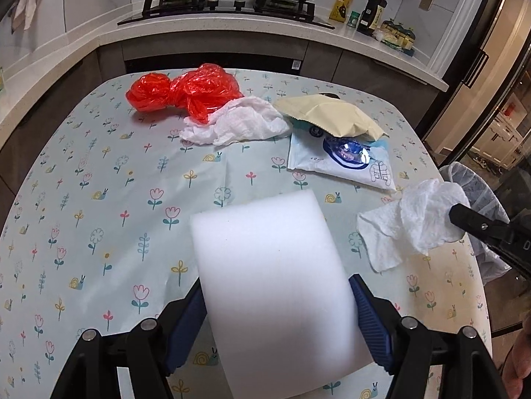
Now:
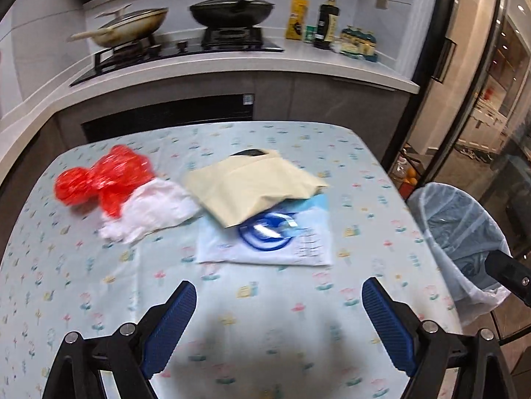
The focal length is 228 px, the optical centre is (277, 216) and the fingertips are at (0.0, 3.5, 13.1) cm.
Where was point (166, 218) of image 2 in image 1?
[257, 130]
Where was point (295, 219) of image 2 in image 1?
[369, 151]
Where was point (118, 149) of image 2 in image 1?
[210, 66]
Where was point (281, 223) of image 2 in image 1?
[359, 151]
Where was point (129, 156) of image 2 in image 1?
[222, 74]
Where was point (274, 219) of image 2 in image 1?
[354, 147]
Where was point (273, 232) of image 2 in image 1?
[354, 156]
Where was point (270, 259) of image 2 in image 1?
[352, 175]
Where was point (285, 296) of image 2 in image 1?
[361, 208]
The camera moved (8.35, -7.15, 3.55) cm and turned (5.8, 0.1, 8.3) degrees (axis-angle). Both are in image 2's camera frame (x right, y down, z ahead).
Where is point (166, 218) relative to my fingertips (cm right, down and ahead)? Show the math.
In image 1: (257, 130)
Lens distortion: too large to triangulate
Depth by eye ≈ 22.3 cm
Right of the camera ≈ -11.9 cm
Down from the camera ≈ 0.2 cm
From the fingertips = (right, down, depth) - fingertips = (-11.9, 0.2, 22.3) - (0.0, 3.5, 13.1) = (-11.9, -3.3, 9.2) cm
Is that point where the fingertips would close? no
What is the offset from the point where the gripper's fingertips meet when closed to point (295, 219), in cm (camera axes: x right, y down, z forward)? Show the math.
In image 1: (369, 151)
Lens distortion: too large to triangulate
Depth by eye ≈ 22.1 cm
Right of the camera = (x - centre x) × depth / focal length = (295 - 277) × 22.1 / 228 = 1.7 cm
Down from the camera = (y - centre y) × depth / focal length = (219 - 216) × 22.1 / 228 = 0.3 cm
From the fingertips = (right, down, depth) - fingertips = (1.7, 0.3, 22.1) - (0.0, 3.5, 13.1) = (1.7, -3.2, 9.0) cm
Is that point where the fingertips would close? no
